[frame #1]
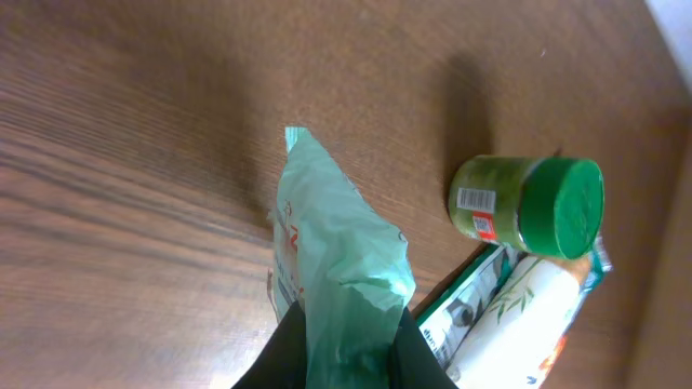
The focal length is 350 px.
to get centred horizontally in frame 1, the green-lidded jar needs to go left.
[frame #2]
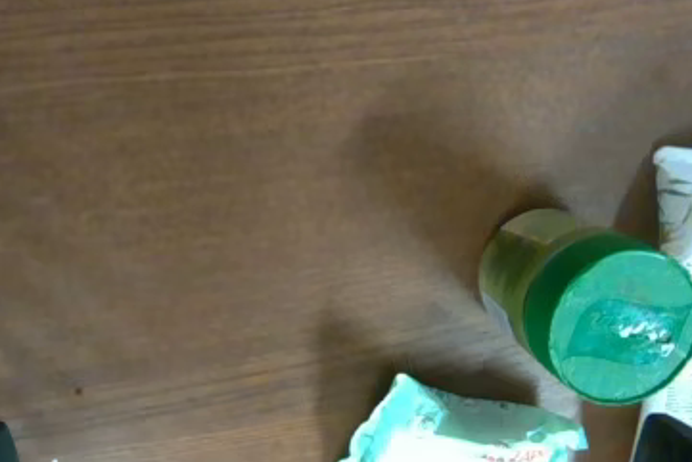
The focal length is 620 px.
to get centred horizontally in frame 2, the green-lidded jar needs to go left.
